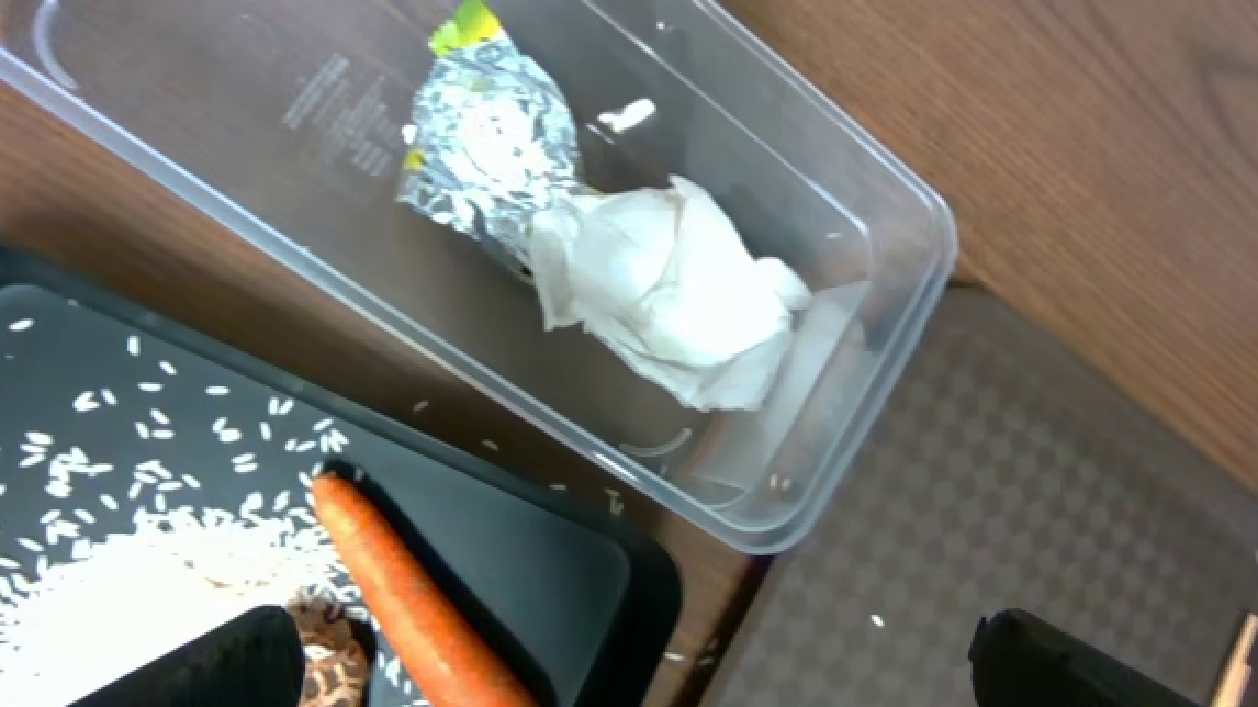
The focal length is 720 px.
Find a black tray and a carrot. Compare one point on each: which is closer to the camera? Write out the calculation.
Black tray: at (563, 582), depth ≈ 28.9 cm
Carrot: at (486, 705), depth ≈ 25.4 cm
Compare the depths: 25.4 < 28.9
Closer to the camera: carrot
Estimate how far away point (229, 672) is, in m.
0.08
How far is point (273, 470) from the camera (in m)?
0.26
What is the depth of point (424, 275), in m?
0.28
